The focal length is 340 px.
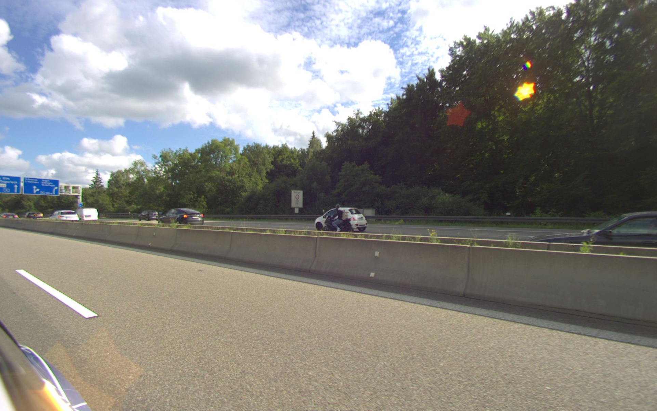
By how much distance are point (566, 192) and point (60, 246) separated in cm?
3635

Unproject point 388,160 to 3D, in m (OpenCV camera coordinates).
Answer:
(8.05, -5.87, 46.37)

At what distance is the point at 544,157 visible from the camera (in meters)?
32.0

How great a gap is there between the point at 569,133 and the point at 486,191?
33.2 ft

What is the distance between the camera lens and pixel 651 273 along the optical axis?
4355 millimetres

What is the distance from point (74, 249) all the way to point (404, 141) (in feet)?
123

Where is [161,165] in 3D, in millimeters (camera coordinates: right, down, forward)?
(-35110, -8271, 71435)

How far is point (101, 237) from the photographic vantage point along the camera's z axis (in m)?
17.3

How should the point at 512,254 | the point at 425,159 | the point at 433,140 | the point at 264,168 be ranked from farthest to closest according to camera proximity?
the point at 264,168, the point at 433,140, the point at 425,159, the point at 512,254

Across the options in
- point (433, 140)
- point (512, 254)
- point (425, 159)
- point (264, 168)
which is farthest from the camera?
point (264, 168)

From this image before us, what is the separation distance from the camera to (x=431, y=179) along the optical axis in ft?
142

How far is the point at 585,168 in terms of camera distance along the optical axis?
115 feet

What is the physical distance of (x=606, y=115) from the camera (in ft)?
112

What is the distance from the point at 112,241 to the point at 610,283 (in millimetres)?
18220

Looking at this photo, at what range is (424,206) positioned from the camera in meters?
33.2

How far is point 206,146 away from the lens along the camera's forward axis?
59935 mm

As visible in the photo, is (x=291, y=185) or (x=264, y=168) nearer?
(x=291, y=185)

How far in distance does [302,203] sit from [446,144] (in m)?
18.1

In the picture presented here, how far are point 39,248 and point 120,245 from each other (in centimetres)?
299

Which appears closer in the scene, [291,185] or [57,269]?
[57,269]

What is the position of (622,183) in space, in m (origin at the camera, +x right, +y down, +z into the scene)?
(26.15, -1.95, 30.87)

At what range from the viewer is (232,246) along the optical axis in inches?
401
